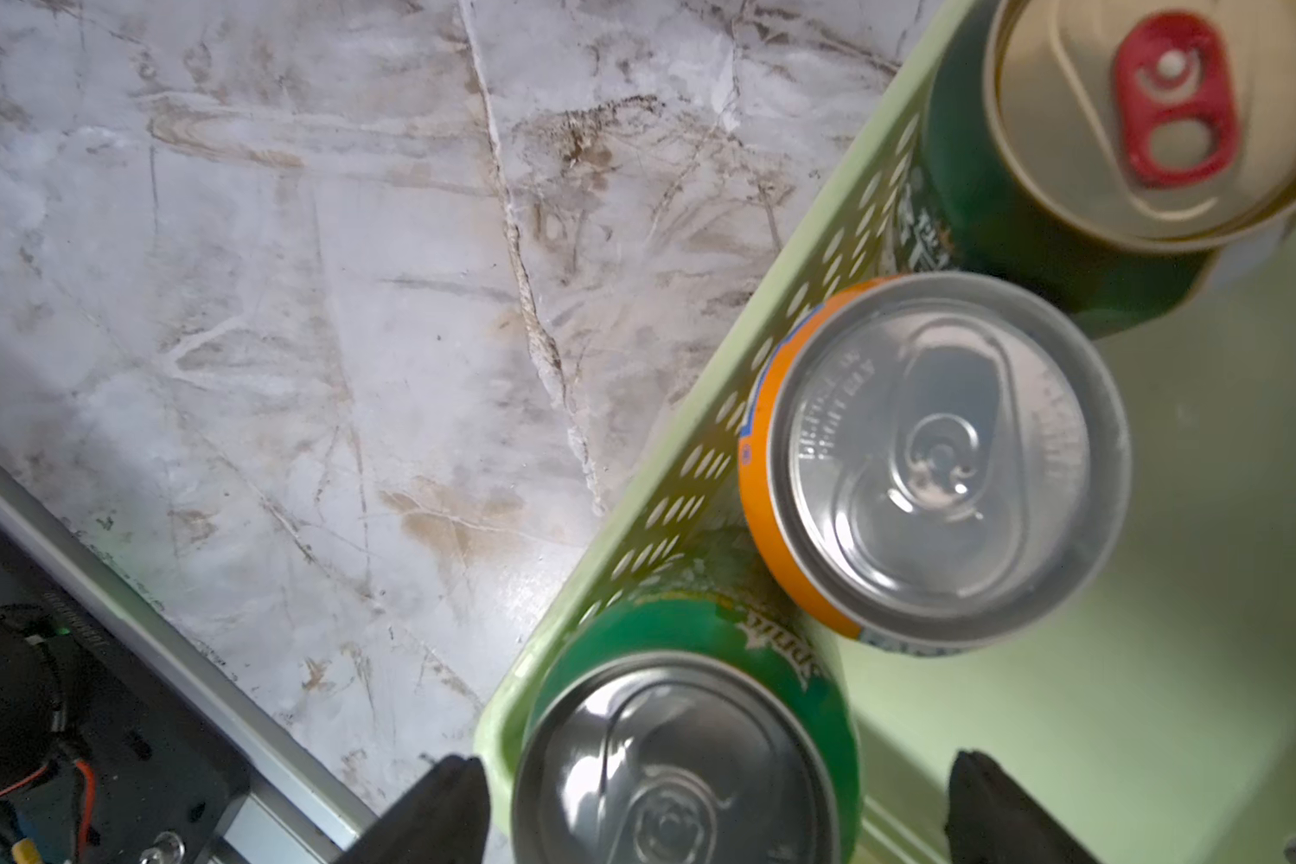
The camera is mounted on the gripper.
Looking at the orange can at (934, 464), how wide is it? A rough figure will do. Use a full sentence. The span of the orange can at (934, 464) from edge to edge is 2 inches.
What's the depth of the orange can at (934, 464) in this frame? A rough figure will do. Use a full sentence. The camera sees the orange can at (934, 464) at a depth of 4 inches.
